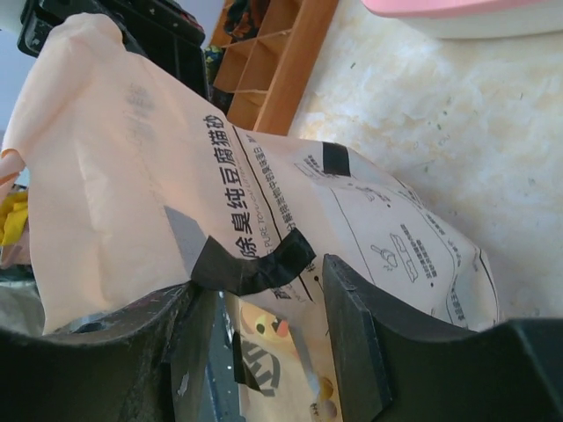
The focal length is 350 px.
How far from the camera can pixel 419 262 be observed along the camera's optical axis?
17.7 cm

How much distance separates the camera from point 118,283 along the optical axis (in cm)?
11.1

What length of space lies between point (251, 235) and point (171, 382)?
0.236ft

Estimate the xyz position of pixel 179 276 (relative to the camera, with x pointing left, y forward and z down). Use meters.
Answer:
(0.033, 0.114, 0.021)

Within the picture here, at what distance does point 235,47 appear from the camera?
1.772 ft

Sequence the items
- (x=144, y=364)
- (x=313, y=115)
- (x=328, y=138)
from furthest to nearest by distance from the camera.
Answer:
(x=313, y=115)
(x=328, y=138)
(x=144, y=364)

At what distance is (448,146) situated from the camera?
0.295m

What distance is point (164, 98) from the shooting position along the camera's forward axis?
0.145 m

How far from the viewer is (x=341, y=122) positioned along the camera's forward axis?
0.395 m

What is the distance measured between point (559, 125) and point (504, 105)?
0.139 ft

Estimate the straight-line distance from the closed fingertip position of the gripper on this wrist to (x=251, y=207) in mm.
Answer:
25

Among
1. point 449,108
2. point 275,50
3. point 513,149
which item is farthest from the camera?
point 275,50

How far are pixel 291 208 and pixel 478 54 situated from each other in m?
0.255

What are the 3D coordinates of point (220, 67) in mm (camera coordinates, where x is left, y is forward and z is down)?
(99, 555, -237)

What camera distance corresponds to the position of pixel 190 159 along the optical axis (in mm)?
141

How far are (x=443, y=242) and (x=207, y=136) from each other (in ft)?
0.454

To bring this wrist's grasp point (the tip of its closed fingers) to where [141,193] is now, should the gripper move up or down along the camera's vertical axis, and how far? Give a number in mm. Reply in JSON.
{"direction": "up", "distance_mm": 27}

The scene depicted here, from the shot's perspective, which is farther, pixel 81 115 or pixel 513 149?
pixel 513 149

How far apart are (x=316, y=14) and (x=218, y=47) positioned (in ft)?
0.658

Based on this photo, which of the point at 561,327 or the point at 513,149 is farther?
the point at 513,149

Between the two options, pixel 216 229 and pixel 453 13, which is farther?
pixel 453 13

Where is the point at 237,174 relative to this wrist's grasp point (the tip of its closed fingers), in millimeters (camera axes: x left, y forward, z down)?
(16, 2, -37)

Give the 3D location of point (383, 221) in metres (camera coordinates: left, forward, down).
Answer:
(-0.054, 0.181, 0.004)

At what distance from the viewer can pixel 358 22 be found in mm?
421

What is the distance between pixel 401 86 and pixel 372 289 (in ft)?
1.000

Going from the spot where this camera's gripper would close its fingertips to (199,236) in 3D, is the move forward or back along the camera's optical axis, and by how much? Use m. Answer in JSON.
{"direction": "back", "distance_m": 0.023}

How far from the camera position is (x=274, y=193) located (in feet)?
0.539
